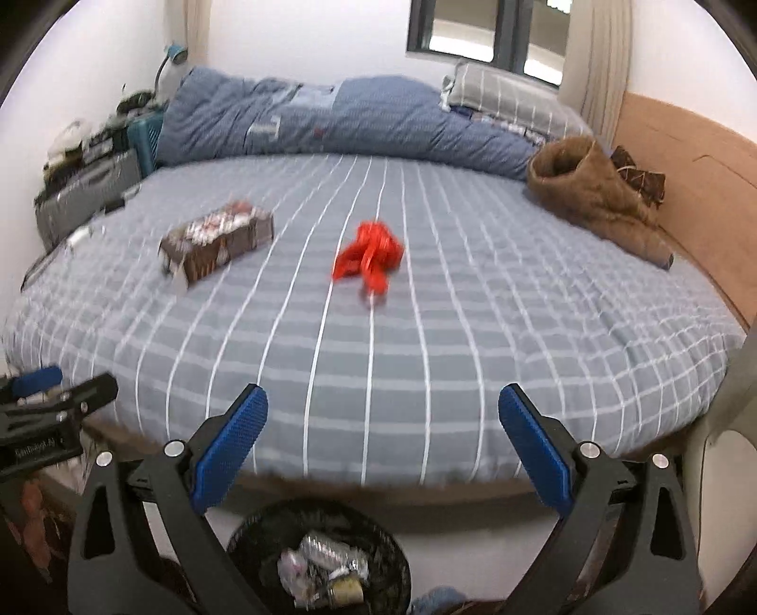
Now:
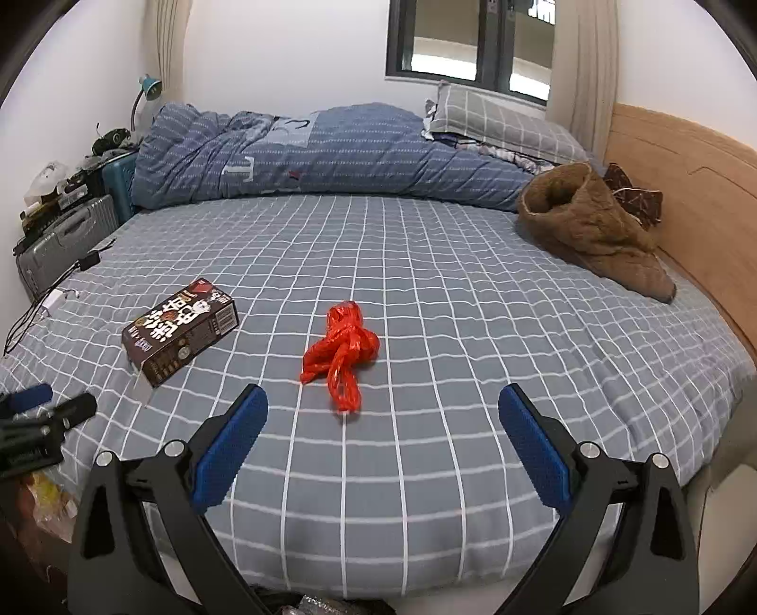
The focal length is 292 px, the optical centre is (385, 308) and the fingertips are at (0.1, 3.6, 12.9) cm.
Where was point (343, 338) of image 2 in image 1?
[373, 239]
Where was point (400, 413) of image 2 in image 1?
[423, 309]
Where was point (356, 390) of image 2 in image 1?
[383, 281]
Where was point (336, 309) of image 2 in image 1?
[364, 225]
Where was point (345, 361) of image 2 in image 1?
[375, 257]
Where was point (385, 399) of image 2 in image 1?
[408, 296]
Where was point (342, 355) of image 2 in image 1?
[372, 251]
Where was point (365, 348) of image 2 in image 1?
[392, 252]
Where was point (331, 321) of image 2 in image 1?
[360, 234]
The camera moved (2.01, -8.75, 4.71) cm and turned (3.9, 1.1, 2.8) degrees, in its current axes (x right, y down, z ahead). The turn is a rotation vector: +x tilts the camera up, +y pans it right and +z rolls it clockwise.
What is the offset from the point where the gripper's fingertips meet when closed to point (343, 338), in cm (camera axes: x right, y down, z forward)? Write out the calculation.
In image 1: (373, 239)
Lens distortion: small
With the camera's turn undone = (373, 239) rotated by (-3.9, -1.1, -2.8) degrees = (365, 260)
Parallax in y = 260 - 338 = -78 px
Pixels from centre = 260 - 308 = -48 px
Depth = (focal length · move down - pixels from centre · move ahead) / parallax = (292 · (-8.75) - (-48) · 4.71) / (-78) = (-2555 - (-226.08)) / (-78) = -2328.92 / (-78) = 29.9 cm
Right of the camera = (x - centre x) · depth / focal length = (343 - 385) · 29.9 / 292 = -4.3 cm
Down from the camera = (y - centre y) · depth / focal length = (338 - 308) · 29.9 / 292 = 3.1 cm
From the fingertips = (right, down, depth) - fingertips = (-4.3, 3.1, 29.9) - (0.1, 3.6, 12.9) = (-4.4, -0.5, 17.0) cm
Would closing now pinch that exact spot? no
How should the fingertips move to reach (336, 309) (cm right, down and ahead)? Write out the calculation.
In image 1: (364, 225)
Lens distortion: small
With the camera's turn undone = (364, 225) rotated by (-3.9, -1.1, -2.8) degrees = (355, 247)
Parallax in y = 247 - 309 = -62 px
Pixels from centre = 247 - 308 = -61 px
Depth = (focal length · move down - pixels from centre · move ahead) / parallax = (292 · (-8.75) - (-61) · 4.71) / (-62) = (-2555 - (-287.31)) / (-62) = -2267.69 / (-62) = 36.6 cm
Right of the camera = (x - centre x) · depth / focal length = (336 - 385) · 36.6 / 292 = -6.1 cm
Down from the camera = (y - centre y) · depth / focal length = (309 - 308) · 36.6 / 292 = 0.1 cm
From the fingertips = (right, down, depth) - fingertips = (-6.1, 0.1, 36.6) - (0.1, 3.6, 12.9) = (-6.2, -3.5, 23.7) cm
Would closing now pinch that exact spot? no
